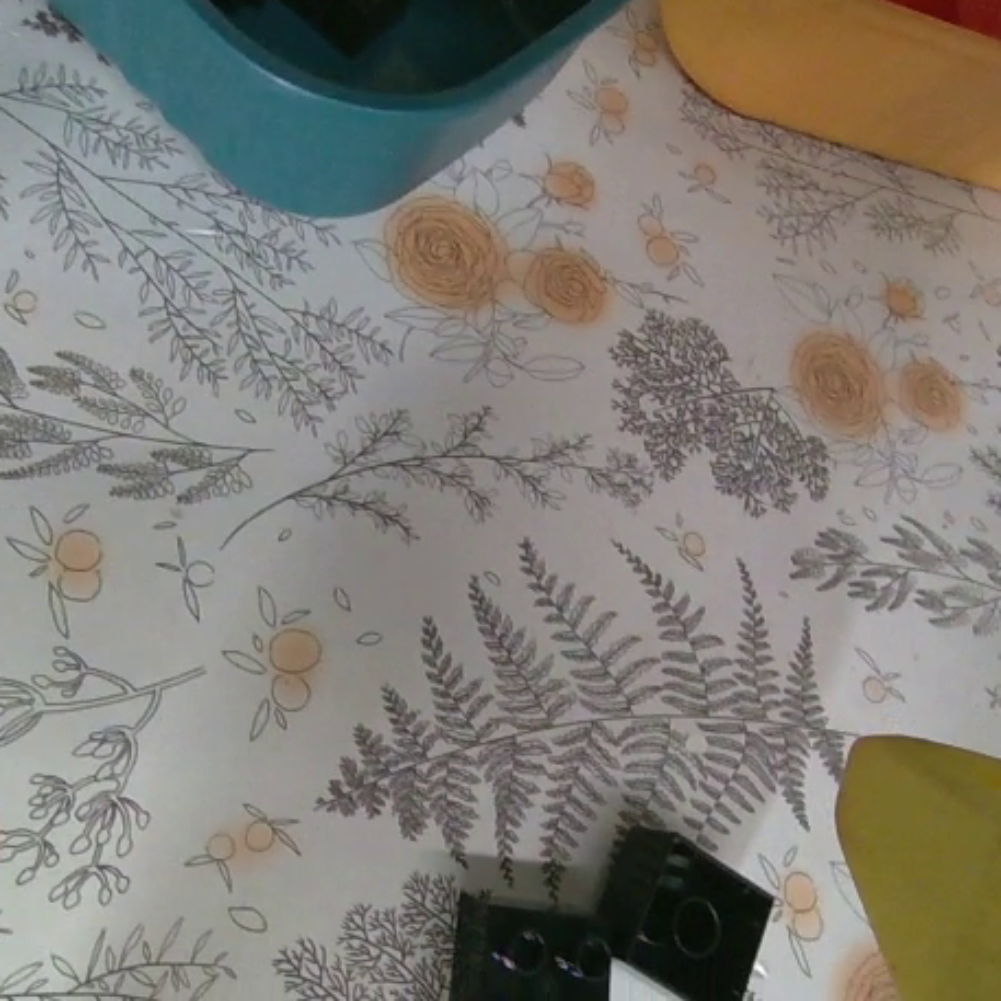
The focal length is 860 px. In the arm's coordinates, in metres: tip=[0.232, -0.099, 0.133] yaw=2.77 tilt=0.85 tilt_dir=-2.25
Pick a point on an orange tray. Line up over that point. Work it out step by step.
Orange tray: at (807, 53)
Going straight down, the gripper lands at: (248, 790)
Error right in the image: about 0.167 m
Error up in the image: about 0.227 m
Image right, in the arm's axes = (cos(yaw), sin(yaw)) = (cos(2.77), sin(2.77)) = (-0.932, 0.363)
Image up, in the arm's axes = (-sin(yaw), cos(yaw)) = (-0.363, -0.932)
Move = error right * image right + error up * image up = 0.167 * (-0.932, 0.363) + 0.227 * (-0.363, -0.932) = (-0.238, -0.151) m
New position = tip + move = (0.232, -0.099) + (-0.238, -0.151) = (-0.006, -0.250) m
Length of the move = sqrt((-0.238)^2 + (-0.151)^2) = 0.282 m
Lined up already (within 0.02 m)? 0.282 >= 0.02, so no
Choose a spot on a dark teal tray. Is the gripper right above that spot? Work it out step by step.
Dark teal tray: at (314, 130)
Going straight down, the gripper lands at: (248, 790)
Error right in the image: about -0.001 m
Error up in the image: about 0.145 m
Image right, in the arm's axes = (cos(yaw), sin(yaw)) = (cos(2.77), sin(2.77)) = (-0.932, 0.363)
Image up, in the arm's axes = (-sin(yaw), cos(yaw)) = (-0.363, -0.932)
Move = error right * image right + error up * image up = -0.001 * (-0.932, 0.363) + 0.145 * (-0.363, -0.932) = (-0.052, -0.136) m
New position = tip + move = (0.232, -0.099) + (-0.052, -0.136) = (0.180, -0.235) m
Length of the move = sqrt((-0.052)^2 + (-0.136)^2) = 0.146 m
Lined up (within 0.02 m)? 0.146 >= 0.02, so no
